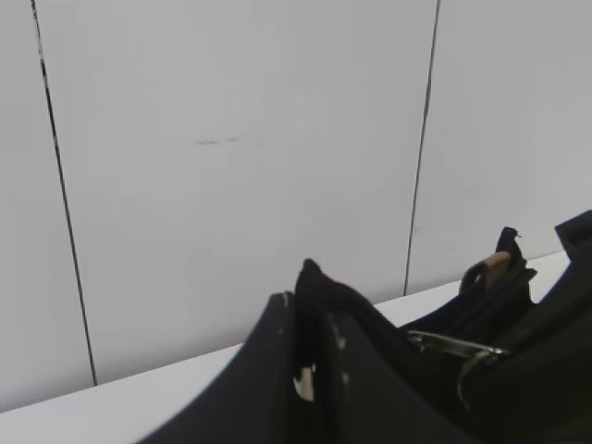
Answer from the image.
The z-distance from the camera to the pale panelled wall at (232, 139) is 0.421 m.
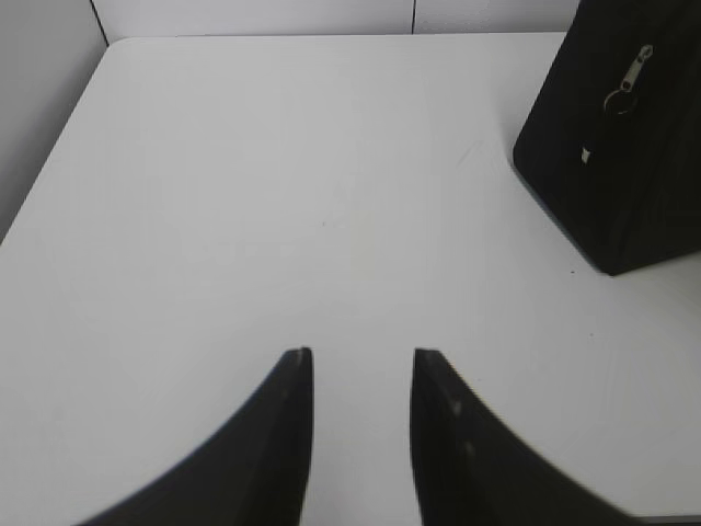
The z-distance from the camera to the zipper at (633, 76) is 0.371 m.
